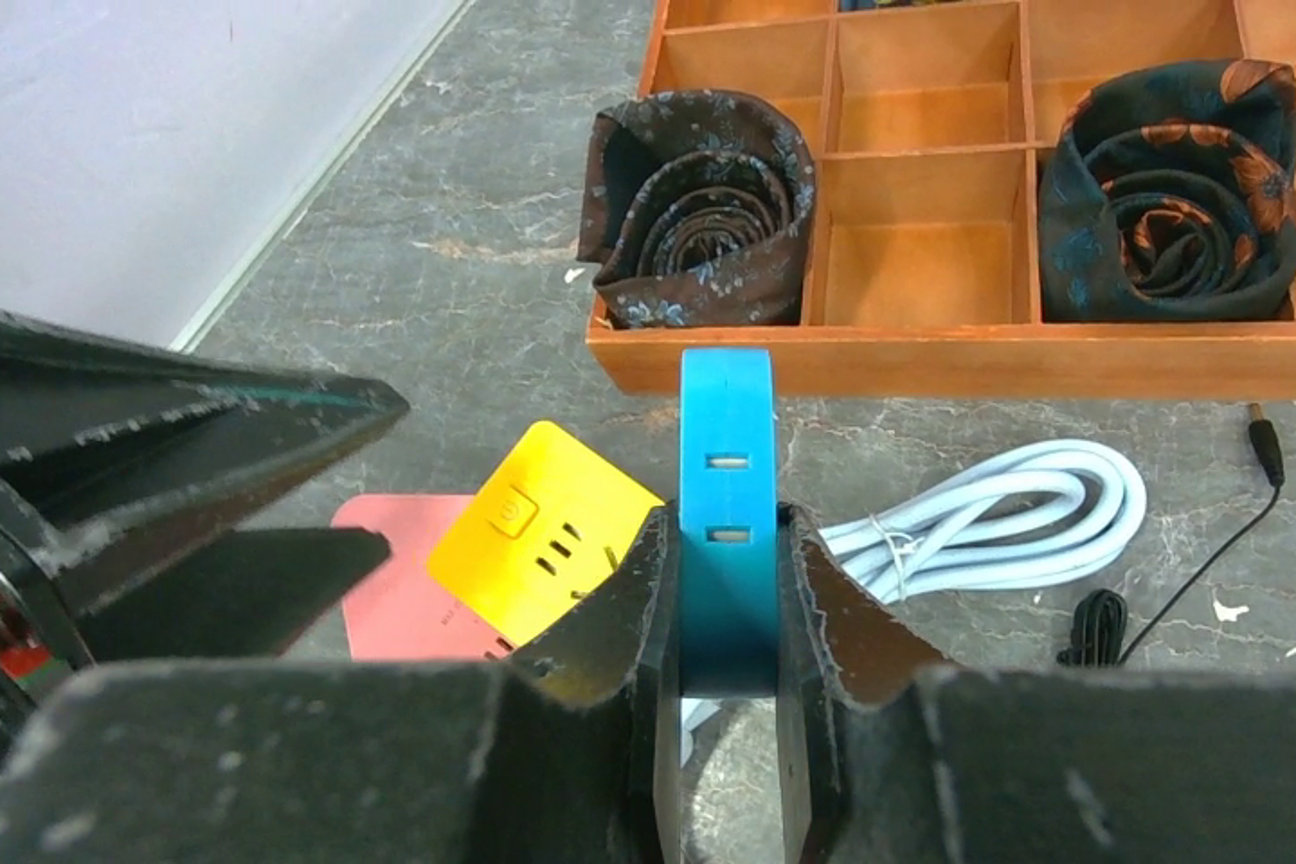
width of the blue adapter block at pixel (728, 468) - 1.6 centimetres.
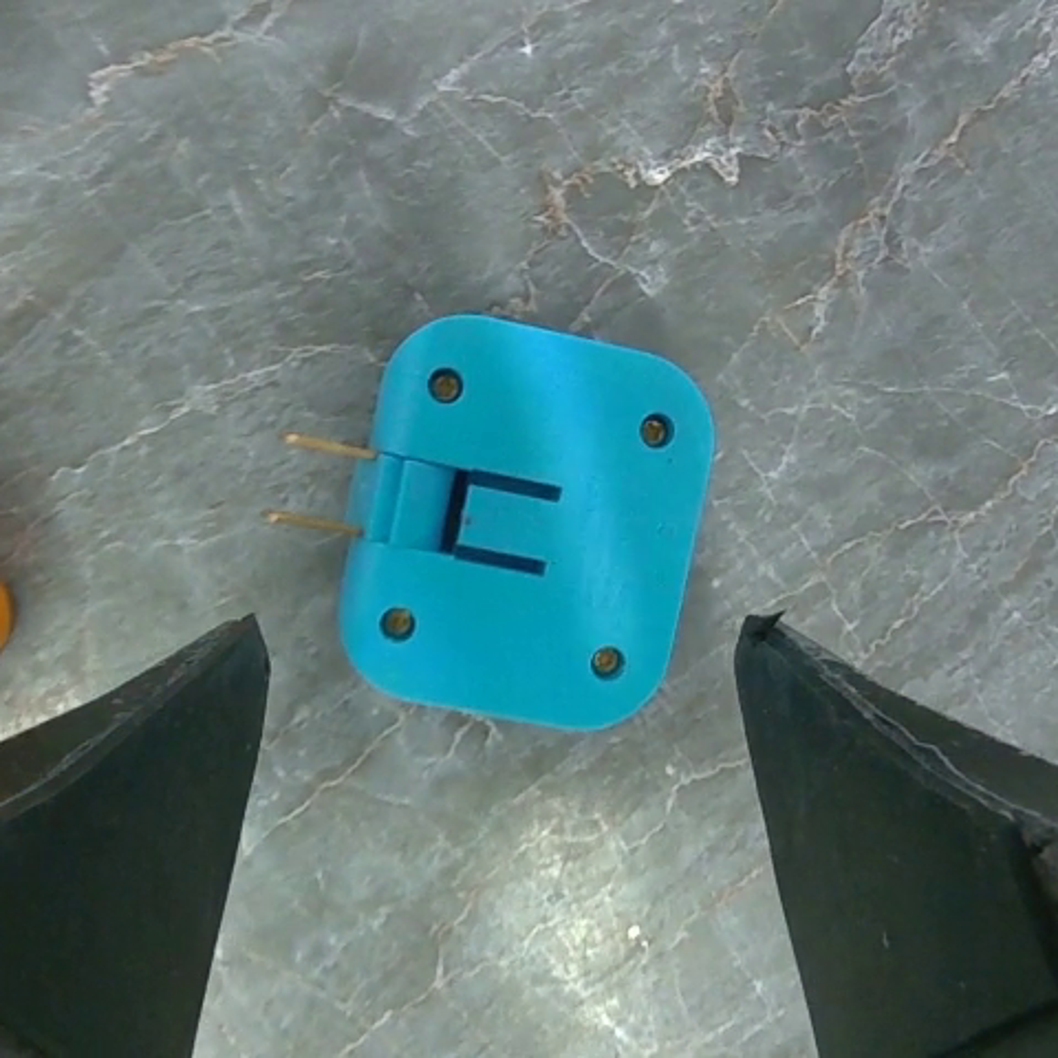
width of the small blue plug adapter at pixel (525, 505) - 5.8 centimetres.
